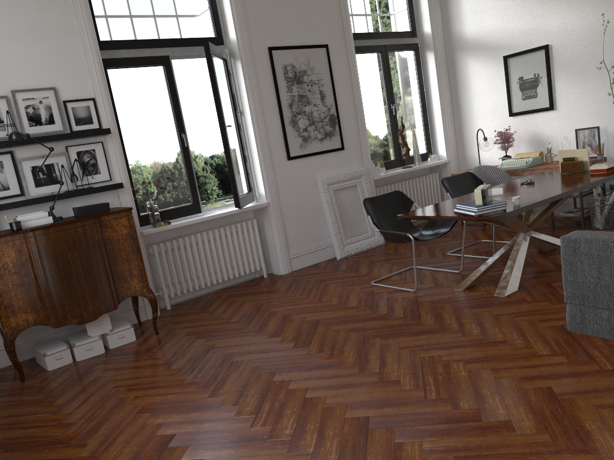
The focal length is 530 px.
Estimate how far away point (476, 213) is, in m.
4.205
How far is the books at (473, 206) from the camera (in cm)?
420.5
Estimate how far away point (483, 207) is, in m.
4.200
